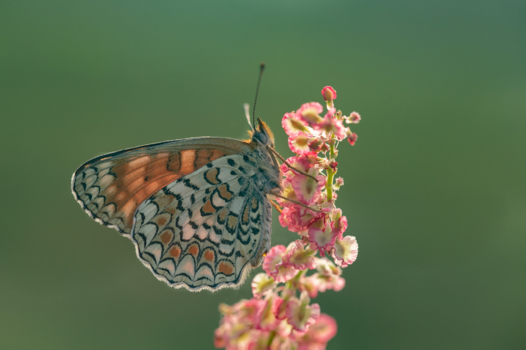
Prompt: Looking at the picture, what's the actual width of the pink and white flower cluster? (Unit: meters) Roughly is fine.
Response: Maybe 0.01 m.

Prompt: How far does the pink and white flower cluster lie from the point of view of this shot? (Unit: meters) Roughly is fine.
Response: 0.06 m, roughly.

